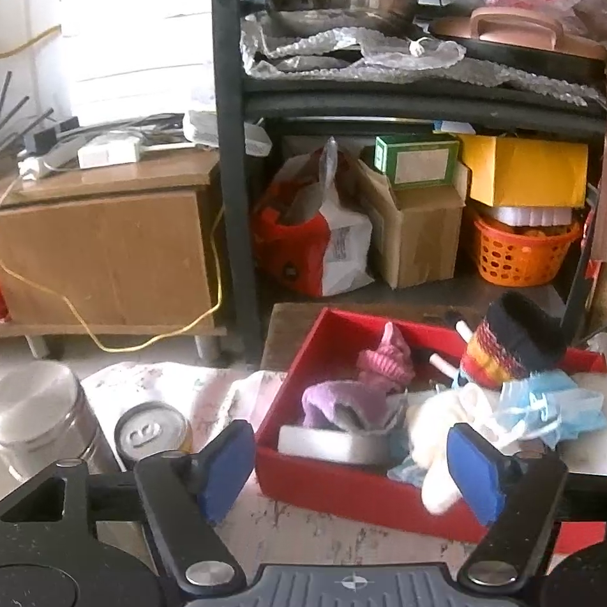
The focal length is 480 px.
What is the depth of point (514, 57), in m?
0.515
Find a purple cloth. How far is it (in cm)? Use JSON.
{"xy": [336, 401], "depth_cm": 30.5}
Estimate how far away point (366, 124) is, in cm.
92.7
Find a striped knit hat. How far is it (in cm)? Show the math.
Position in the image: (509, 349)
Edge pixels: (477, 325), (548, 371)
Size in the image = √((548 − 477)² + (371 − 325)²) = 85 px
Actual size ≈ 6.0 cm
Depth = focal length × actual size / size in the image = 480 × 6.0 / 85 = 33.9 cm
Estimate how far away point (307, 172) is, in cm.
79.5
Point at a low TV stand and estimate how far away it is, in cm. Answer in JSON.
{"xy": [98, 250], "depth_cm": 65.8}
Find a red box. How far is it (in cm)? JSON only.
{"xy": [355, 498], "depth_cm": 33.0}
